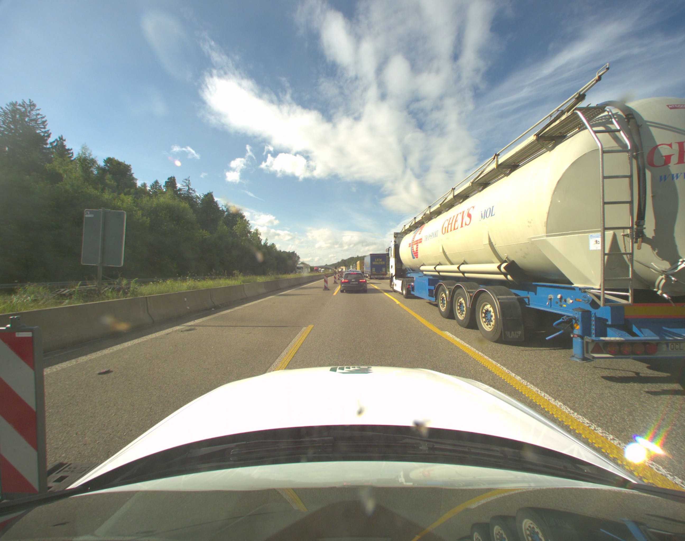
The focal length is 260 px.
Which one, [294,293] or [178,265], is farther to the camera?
[178,265]

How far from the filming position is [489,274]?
5672mm

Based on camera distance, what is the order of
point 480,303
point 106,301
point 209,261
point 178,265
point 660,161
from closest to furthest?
point 660,161
point 480,303
point 106,301
point 178,265
point 209,261

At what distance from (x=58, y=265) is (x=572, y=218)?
37.2 m

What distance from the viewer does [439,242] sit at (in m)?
8.02

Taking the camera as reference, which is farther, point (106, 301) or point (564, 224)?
point (106, 301)

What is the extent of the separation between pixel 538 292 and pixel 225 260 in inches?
2375

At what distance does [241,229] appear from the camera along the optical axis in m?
66.0

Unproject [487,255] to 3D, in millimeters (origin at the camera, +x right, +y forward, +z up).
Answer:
(3135, 5714, 293)

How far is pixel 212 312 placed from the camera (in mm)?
9714

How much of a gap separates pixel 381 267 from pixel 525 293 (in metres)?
34.3

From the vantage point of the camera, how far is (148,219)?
121 feet

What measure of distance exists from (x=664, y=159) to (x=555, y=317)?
323 cm

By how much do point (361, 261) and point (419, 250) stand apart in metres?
55.8

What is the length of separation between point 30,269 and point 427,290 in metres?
32.7

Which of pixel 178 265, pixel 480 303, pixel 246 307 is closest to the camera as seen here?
pixel 480 303

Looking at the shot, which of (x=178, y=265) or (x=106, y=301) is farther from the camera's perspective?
(x=178, y=265)

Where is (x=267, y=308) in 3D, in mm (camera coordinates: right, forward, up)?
(-3311, 10680, -1606)

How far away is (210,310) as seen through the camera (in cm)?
1049

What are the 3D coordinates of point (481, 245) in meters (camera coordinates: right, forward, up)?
(3.00, 5.74, 0.51)

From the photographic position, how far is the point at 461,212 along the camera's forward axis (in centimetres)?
656

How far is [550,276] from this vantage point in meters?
4.63

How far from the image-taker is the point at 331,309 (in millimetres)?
9879
